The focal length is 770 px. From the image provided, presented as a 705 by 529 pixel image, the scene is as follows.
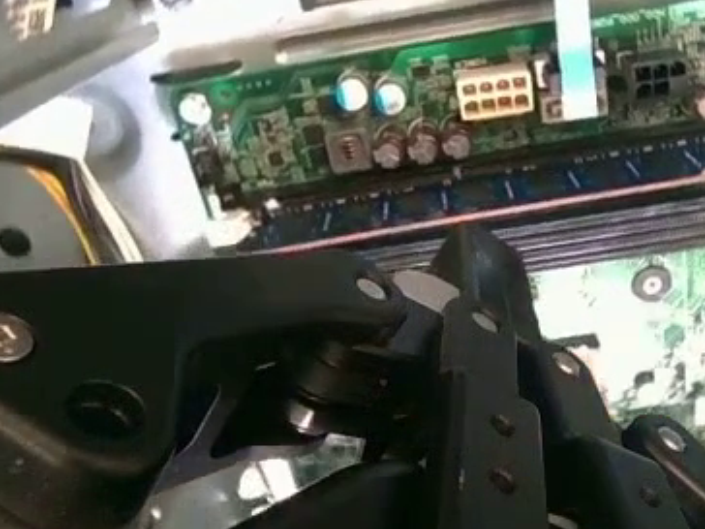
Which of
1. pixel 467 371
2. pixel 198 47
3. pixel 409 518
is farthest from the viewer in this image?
pixel 198 47

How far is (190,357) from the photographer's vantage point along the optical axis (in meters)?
0.09

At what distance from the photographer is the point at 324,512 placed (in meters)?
0.08

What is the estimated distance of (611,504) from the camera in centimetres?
8.3

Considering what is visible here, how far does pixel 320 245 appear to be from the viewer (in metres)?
0.19

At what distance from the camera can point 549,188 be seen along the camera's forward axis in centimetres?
18.3

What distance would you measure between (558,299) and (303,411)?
13.7 cm

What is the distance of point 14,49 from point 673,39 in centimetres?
15.1

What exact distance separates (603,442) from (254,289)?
1.93 inches

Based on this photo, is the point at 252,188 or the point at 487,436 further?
the point at 252,188

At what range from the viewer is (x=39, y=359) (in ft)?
0.24

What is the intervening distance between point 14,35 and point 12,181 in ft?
0.31

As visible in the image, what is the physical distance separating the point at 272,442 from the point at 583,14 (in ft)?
0.42

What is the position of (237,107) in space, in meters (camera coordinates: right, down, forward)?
(-0.030, -0.042, 0.212)

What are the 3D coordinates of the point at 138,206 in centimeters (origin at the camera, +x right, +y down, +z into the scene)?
(-6.3, -1.7, 23.8)

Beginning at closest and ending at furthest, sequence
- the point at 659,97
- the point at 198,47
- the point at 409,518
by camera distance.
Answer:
the point at 409,518
the point at 659,97
the point at 198,47

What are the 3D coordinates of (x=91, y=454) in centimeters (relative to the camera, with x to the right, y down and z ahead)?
(-2.2, 1.6, 6.7)

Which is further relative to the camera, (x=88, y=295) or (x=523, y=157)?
(x=523, y=157)

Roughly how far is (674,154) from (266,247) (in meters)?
0.11

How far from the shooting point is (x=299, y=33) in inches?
8.26

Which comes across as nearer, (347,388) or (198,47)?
(347,388)

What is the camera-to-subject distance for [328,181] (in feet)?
0.70

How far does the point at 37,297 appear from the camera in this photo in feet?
0.27
